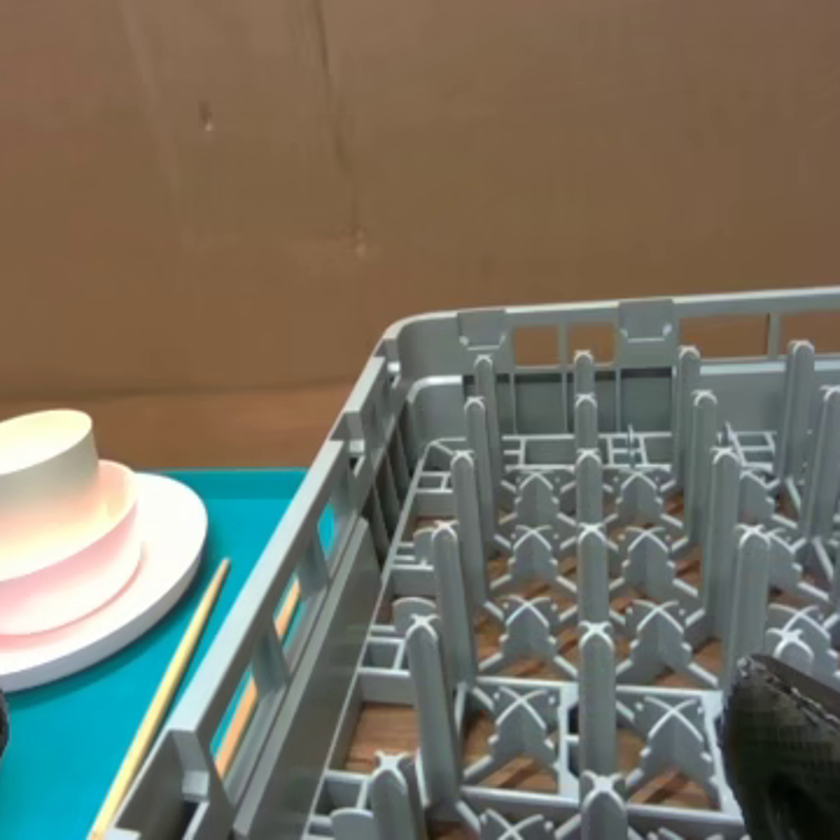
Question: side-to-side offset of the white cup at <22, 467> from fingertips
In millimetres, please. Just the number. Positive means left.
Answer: 174

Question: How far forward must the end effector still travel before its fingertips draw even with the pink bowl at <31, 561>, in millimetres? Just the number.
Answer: 258

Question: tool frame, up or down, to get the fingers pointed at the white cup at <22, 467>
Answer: down

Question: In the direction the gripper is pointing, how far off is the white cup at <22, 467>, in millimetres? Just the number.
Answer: 267

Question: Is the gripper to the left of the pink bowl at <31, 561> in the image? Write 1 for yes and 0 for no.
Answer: 0

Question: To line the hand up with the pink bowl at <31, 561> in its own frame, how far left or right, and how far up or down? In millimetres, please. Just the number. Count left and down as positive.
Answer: [175, 164]

